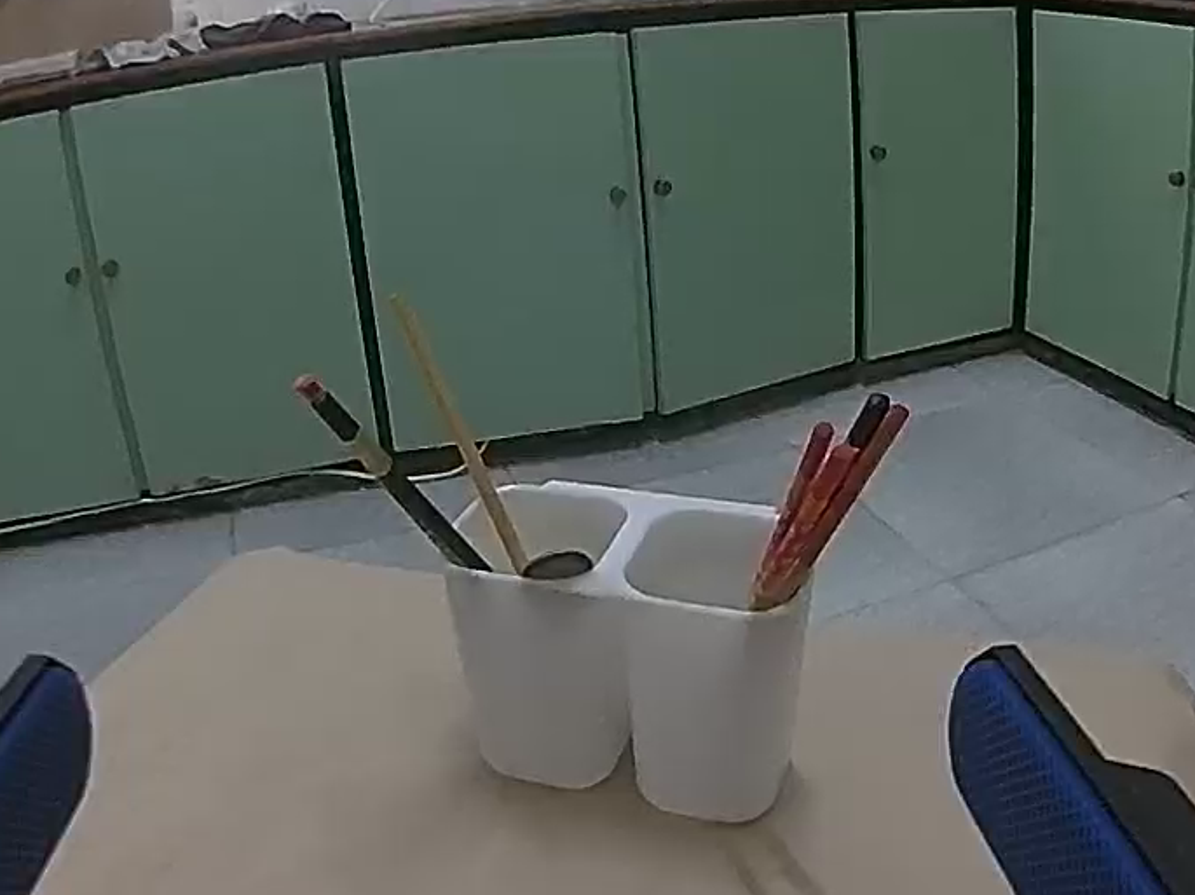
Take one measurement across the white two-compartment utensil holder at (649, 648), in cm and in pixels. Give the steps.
Actual span ~ 14.4 cm
Opposite edges: (454, 627), (800, 671)
Span in pixels = sqrt((800 - 454)**2 + (671 - 627)**2) = 349 px
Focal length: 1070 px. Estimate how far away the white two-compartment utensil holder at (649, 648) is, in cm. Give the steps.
Distance from the camera = focal length * actual span / span in pixels = 1070 * 14.4 / 349 = 44.1 cm
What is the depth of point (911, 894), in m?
0.373
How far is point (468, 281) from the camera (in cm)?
180.1
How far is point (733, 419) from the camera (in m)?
2.023
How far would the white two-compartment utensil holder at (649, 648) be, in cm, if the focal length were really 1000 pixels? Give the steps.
Distance from the camera = focal length * actual span / span in pixels = 1000 * 14.4 / 349 = 41.3 cm
